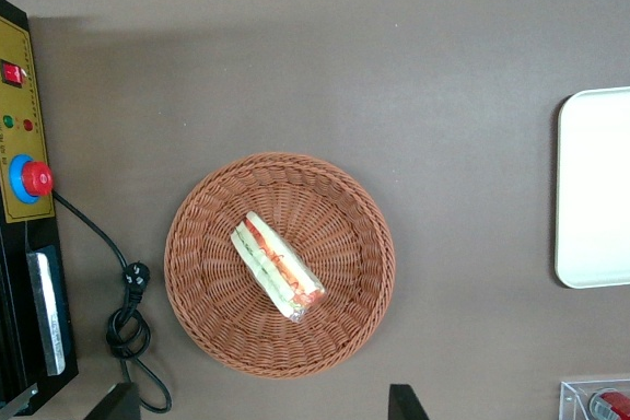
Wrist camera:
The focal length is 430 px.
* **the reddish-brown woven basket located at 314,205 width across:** 0.288 m
